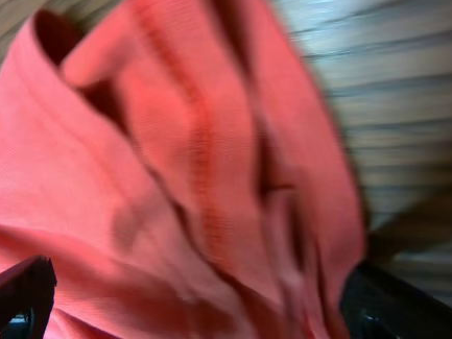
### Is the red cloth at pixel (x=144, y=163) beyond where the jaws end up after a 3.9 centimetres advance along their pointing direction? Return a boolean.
False

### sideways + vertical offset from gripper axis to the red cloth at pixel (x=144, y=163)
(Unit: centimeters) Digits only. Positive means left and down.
(1.6, -2.4)

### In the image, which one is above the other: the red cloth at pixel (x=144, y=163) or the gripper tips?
The red cloth at pixel (x=144, y=163)

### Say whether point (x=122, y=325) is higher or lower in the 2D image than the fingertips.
Lower

